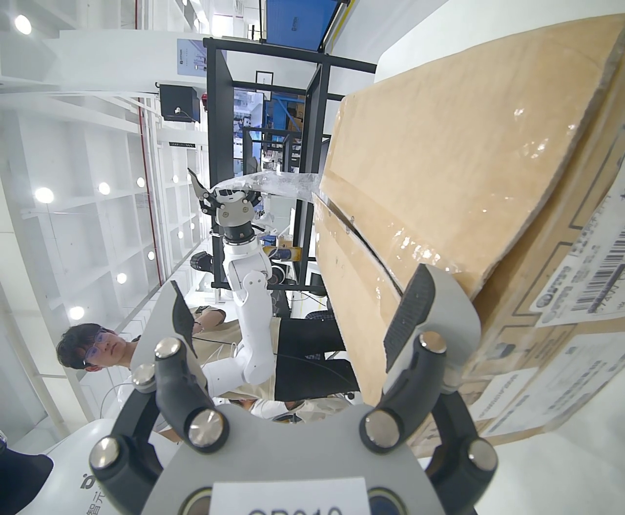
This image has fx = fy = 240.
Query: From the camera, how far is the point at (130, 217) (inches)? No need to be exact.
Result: 186
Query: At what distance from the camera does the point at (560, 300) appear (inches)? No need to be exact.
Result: 4
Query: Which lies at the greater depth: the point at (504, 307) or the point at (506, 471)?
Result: point at (506, 471)
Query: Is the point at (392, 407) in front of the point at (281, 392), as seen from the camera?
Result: yes
